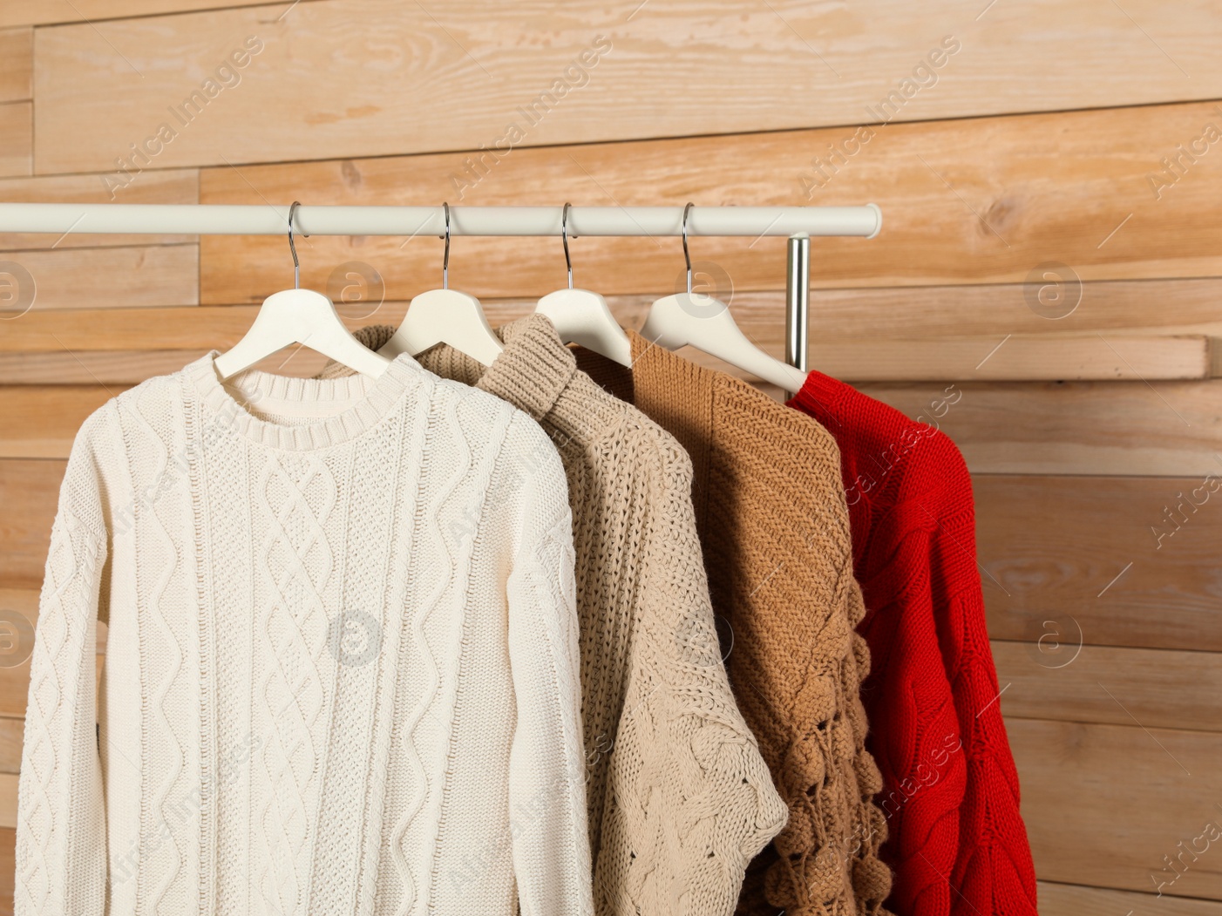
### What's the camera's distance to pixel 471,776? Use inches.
45.2 in

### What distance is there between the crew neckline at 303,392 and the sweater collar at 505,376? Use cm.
21.3 cm

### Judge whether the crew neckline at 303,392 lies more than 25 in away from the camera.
Yes

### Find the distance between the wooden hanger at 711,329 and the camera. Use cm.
123.9 cm

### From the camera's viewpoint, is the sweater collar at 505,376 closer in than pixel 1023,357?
Yes

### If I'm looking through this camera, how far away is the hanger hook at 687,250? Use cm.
122.5 cm

